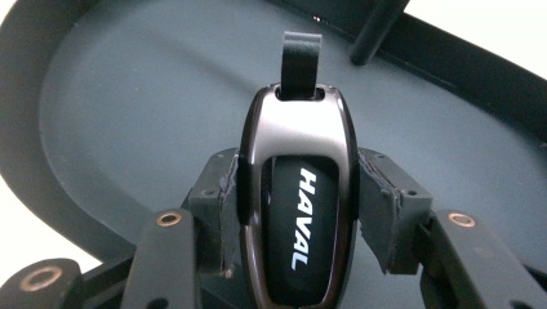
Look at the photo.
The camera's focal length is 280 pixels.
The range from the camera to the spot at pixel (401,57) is 15 centimeters.
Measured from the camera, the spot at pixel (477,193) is 14 centimeters away.
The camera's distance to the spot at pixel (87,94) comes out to 15 centimeters.
